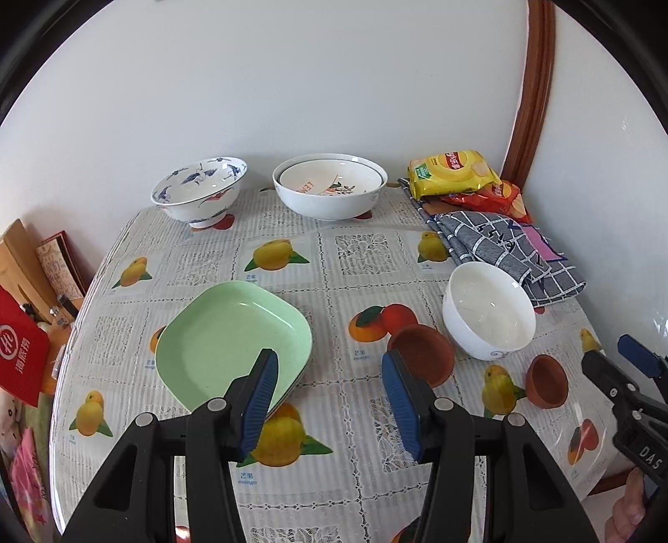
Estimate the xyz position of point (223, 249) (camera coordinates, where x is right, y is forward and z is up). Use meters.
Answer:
(-0.163, 0.367, 0.063)

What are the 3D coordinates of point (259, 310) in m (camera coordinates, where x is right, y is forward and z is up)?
(-0.077, 0.272, -0.021)

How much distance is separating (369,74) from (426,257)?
1.257ft

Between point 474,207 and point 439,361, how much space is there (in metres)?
0.368

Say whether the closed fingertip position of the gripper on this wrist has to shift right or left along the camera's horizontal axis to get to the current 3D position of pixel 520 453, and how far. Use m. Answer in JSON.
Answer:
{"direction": "right", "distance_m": 0.055}

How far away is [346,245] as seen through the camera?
14.67 inches

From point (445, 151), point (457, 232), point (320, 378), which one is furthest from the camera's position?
point (445, 151)

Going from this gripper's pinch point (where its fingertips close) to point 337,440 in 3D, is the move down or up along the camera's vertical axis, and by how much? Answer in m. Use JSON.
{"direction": "down", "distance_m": 0.101}

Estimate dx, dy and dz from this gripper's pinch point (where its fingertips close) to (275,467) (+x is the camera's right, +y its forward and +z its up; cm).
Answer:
(-4.8, 5.6, -12.2)

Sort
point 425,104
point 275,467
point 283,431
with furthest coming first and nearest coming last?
point 425,104
point 283,431
point 275,467

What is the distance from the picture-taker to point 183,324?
0.797 ft

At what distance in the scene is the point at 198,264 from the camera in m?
0.347

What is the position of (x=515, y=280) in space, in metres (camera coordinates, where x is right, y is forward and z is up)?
(0.234, 0.262, 0.014)

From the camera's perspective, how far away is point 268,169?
19.30 inches

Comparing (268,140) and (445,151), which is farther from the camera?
(445,151)

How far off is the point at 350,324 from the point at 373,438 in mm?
130

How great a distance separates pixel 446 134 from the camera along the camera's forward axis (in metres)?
0.476

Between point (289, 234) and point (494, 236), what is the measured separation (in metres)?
0.338

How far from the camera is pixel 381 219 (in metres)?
0.433

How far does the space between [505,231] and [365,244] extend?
0.255 m

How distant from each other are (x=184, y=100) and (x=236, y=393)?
546 millimetres

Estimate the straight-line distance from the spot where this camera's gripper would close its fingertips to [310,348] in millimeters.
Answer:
97

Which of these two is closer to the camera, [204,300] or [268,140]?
[204,300]

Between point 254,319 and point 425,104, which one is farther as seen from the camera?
point 425,104

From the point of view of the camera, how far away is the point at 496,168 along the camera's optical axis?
0.549m

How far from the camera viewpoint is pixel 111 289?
0.309m

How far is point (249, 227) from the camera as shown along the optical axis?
40.8 cm
